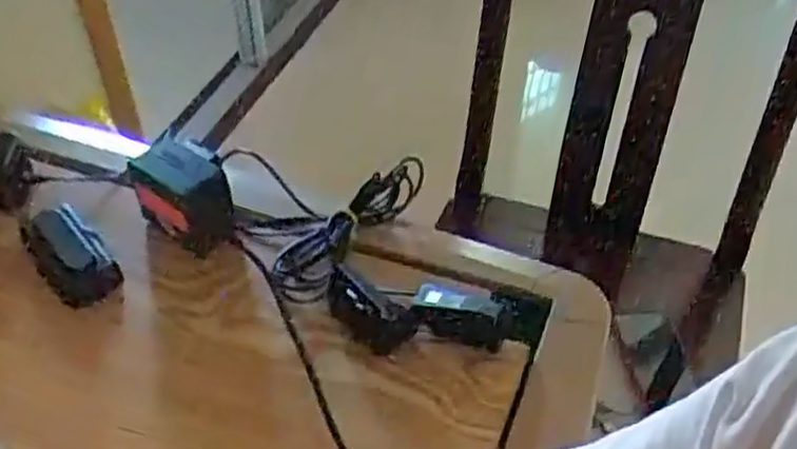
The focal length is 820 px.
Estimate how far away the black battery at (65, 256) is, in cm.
68.4
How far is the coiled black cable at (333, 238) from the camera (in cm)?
69.5
